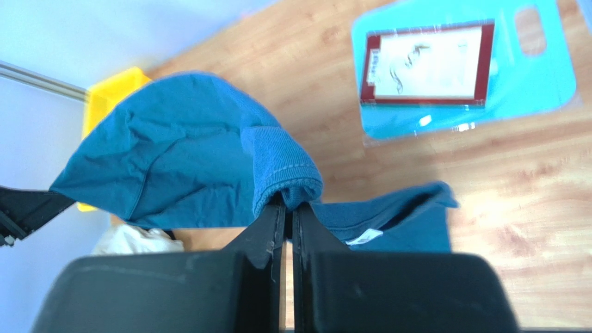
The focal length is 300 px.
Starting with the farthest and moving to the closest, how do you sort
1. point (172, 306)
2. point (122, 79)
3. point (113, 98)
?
point (113, 98) → point (122, 79) → point (172, 306)

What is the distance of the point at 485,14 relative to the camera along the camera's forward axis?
47.8 centimetres

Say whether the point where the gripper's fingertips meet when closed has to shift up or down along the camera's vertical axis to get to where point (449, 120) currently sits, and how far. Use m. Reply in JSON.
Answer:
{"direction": "up", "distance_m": 0.091}

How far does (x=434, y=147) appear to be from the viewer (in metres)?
0.486

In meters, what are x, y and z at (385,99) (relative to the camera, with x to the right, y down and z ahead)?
(0.163, -0.116, 0.520)

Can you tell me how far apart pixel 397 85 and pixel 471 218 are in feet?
0.800

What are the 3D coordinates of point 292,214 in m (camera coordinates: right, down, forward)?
(0.000, 0.019, 0.115)

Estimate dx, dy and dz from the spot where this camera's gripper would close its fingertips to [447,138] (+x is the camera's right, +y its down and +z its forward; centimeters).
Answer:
(25.0, -6.0, 32.9)

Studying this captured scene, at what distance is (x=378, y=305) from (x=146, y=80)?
0.924 m

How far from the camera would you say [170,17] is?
70.9 cm

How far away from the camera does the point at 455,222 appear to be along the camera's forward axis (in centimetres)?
45.6

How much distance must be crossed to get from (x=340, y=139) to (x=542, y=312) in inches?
15.12

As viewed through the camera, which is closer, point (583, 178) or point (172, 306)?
point (172, 306)

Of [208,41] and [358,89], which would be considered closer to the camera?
[358,89]

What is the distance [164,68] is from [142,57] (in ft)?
0.223

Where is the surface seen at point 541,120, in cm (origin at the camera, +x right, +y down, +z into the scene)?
(35.9, -6.4, 42.4)

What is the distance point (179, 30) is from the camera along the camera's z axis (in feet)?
2.480

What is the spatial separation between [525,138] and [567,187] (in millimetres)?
82

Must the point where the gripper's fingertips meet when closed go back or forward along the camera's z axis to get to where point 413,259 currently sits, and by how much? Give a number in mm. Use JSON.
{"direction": "back", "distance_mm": 116}

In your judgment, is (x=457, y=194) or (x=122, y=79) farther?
(x=122, y=79)

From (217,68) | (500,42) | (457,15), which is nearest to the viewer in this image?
(500,42)

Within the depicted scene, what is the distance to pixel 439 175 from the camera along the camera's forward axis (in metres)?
0.477

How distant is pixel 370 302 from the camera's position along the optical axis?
0.031 m

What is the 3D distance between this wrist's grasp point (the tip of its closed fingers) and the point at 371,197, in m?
0.399

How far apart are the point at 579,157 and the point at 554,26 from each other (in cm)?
19.5

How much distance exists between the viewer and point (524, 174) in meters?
0.425

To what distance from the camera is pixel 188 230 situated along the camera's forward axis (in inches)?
28.00
